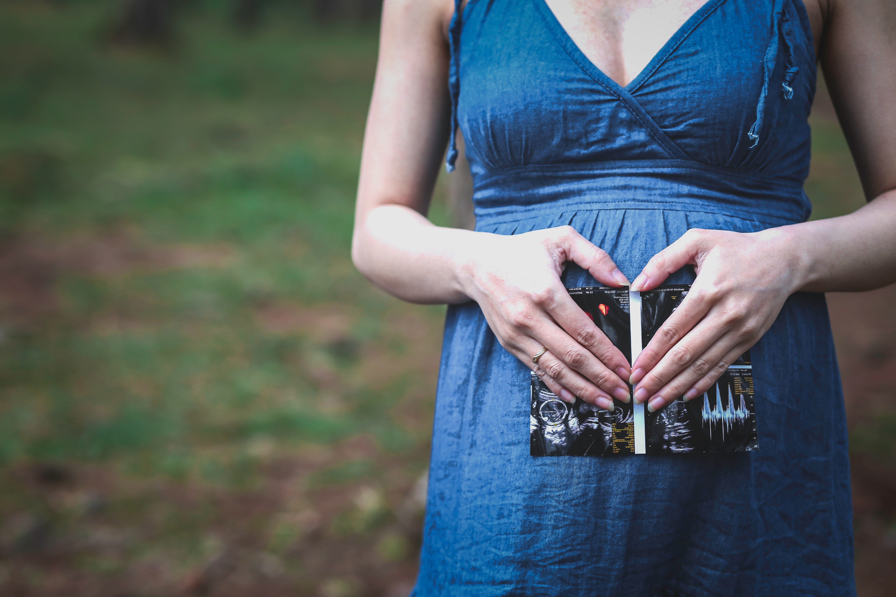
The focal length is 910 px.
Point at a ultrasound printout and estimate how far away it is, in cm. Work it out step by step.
Location: (660, 426)
Endpoints: (531, 385), (753, 404)
Size in the image = sqrt((753 - 531)^2 + (404 - 385)^2) = 223 px
Physical size: about 19.5 cm
Depth = focal length * physical size / size in the image = 910 * 19.5 / 223 = 79.6 cm
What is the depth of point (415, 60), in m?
0.934
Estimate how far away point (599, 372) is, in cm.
77.9
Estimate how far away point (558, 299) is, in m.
0.775
